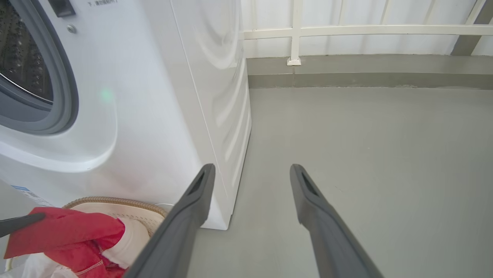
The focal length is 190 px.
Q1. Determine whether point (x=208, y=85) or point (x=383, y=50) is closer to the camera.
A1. point (x=208, y=85)

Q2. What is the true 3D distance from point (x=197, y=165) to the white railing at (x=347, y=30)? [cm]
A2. 89.8 cm

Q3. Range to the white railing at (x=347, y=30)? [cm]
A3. 80.5 cm

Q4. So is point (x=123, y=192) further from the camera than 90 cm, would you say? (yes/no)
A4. no

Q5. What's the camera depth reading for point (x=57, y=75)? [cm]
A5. 21.4 cm

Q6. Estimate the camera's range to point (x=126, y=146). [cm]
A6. 25.9 cm

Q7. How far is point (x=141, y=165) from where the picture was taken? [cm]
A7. 28.5 cm

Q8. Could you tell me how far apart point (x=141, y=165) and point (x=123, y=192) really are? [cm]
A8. 12.4 cm

